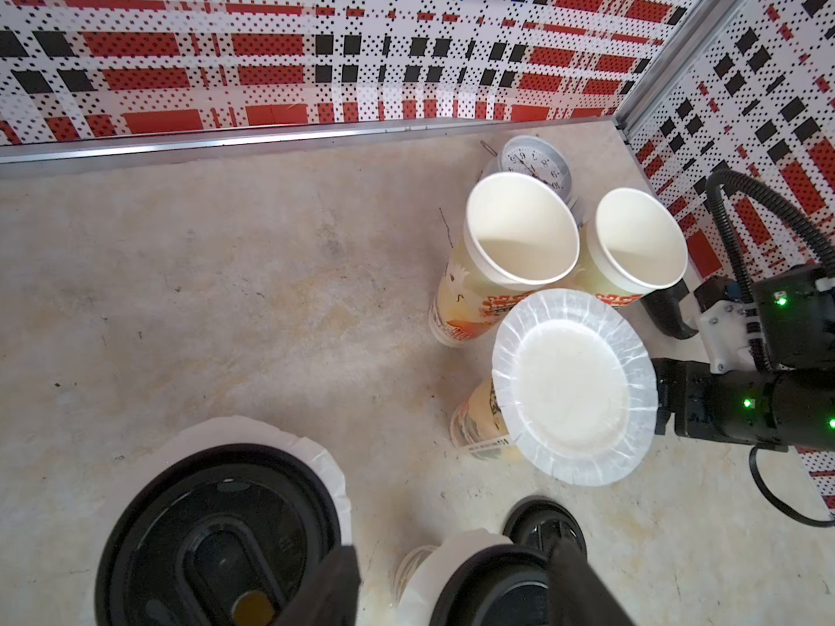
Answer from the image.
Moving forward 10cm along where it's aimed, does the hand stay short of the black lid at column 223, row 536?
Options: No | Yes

No

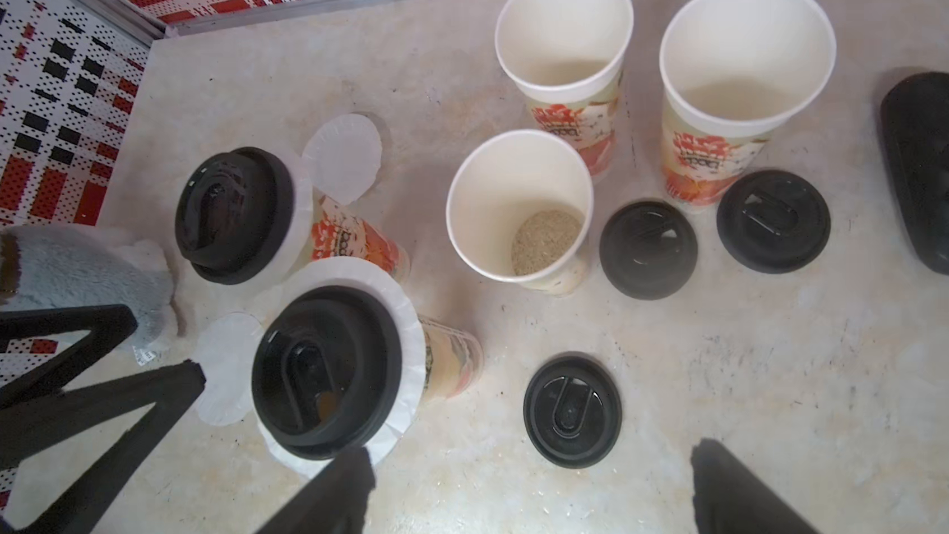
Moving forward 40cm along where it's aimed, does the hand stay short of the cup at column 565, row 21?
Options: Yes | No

No

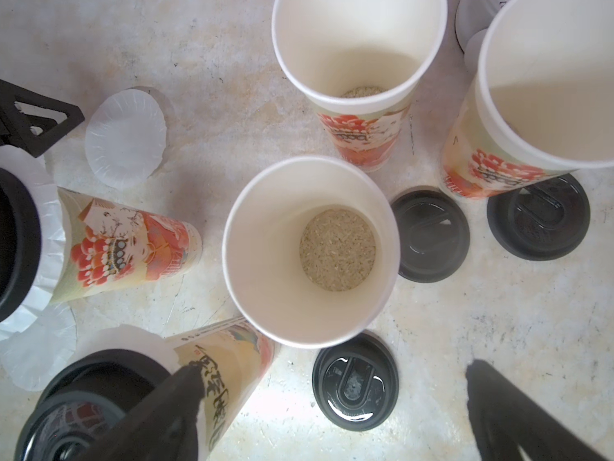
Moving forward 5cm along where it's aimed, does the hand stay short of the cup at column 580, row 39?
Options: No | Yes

Yes

